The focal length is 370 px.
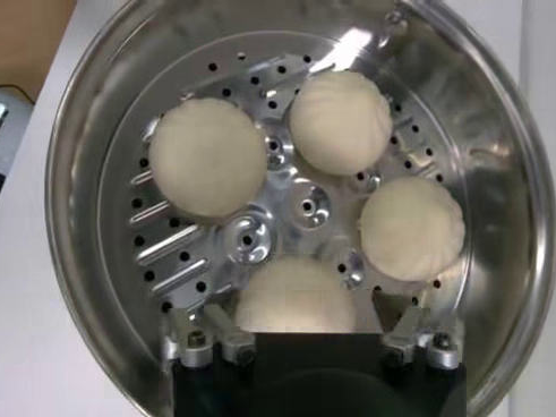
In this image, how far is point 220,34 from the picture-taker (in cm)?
27.3

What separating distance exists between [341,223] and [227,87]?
0.132 m

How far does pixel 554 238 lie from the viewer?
22.4cm

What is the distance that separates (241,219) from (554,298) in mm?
381

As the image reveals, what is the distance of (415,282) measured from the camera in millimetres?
277

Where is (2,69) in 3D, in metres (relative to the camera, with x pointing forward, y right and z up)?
(1.083, -0.790, 0.398)

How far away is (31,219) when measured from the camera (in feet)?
1.205

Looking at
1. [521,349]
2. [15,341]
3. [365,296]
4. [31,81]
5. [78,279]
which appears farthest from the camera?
[31,81]

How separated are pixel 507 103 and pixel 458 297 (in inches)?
5.51

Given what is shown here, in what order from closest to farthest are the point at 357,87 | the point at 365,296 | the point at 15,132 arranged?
the point at 357,87 → the point at 365,296 → the point at 15,132

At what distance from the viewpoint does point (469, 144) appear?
272mm

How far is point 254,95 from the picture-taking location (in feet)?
0.919

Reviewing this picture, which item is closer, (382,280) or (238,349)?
(238,349)

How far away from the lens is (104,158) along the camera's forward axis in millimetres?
230

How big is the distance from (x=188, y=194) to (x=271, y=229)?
0.213 ft

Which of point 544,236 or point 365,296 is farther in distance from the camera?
point 365,296

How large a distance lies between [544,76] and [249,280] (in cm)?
52.6

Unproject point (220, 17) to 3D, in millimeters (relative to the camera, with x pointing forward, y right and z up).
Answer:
(262, -40, 134)

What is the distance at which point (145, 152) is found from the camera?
0.842ft

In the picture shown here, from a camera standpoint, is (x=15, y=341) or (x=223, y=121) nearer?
(x=223, y=121)

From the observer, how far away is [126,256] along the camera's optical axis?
0.234 metres

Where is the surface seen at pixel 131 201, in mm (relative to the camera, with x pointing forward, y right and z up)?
(246, -96, 5)

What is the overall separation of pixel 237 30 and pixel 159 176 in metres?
0.130
